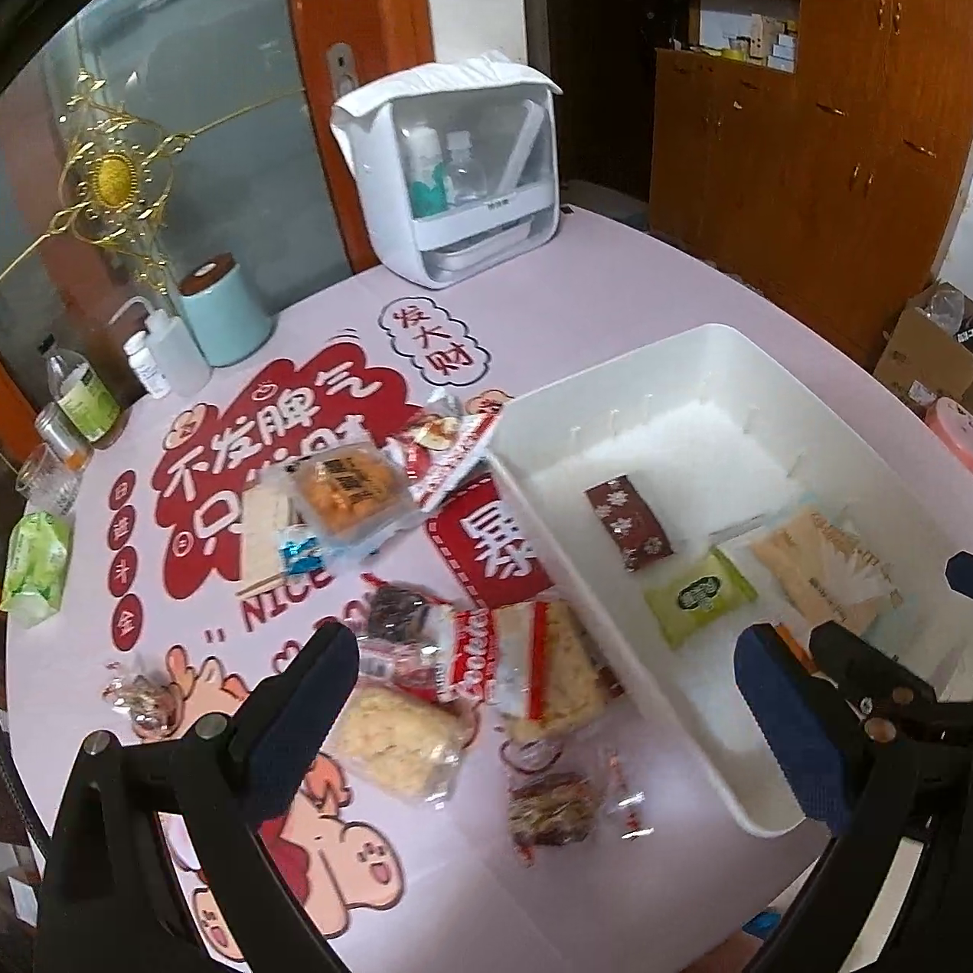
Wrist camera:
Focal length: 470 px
For someone standing behind the camera and looking the same way, is the green packet at (712,587) to their left or right?
Answer: right
Which way should the green packet at (712,587) slide to reach the farther side edge of the photo, right or left?
Answer: left
